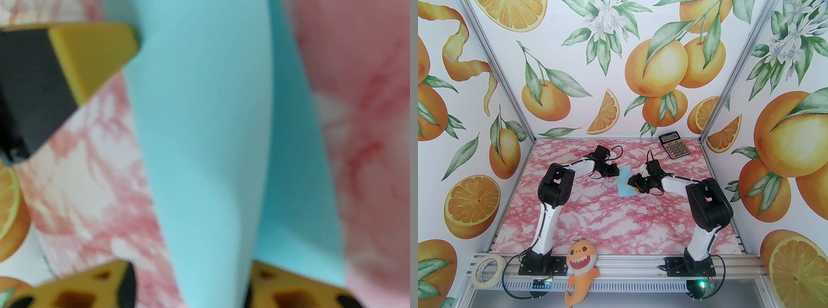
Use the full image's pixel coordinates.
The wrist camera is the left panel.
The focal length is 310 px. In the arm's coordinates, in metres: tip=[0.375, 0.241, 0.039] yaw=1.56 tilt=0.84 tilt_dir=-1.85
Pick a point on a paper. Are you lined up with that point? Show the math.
Paper: at (204, 94)
Going straight down, the gripper lands at: (262, 234)
Offset right in the picture ~ -0.028 m
Offset up in the picture ~ 0.051 m
Picture right, in the arm's axes = (cos(yaw), sin(yaw)) = (cos(1.56), sin(1.56)) = (0.011, 1.000)
Picture up, in the arm's axes = (-sin(yaw), cos(yaw)) = (-1.000, 0.011)
Move = offset right * picture right + offset up * picture up = -0.028 * (0.011, 1.000) + 0.051 * (-1.000, 0.011) = (-0.051, -0.027) m
Target = tip + move = (0.375, 0.241) + (-0.051, -0.027) = (0.324, 0.214) m
Length of the move = sqrt((-0.051)**2 + (-0.027)**2) = 0.058 m
Lined up (within 0.02 m)? 0.058 >= 0.02, so no
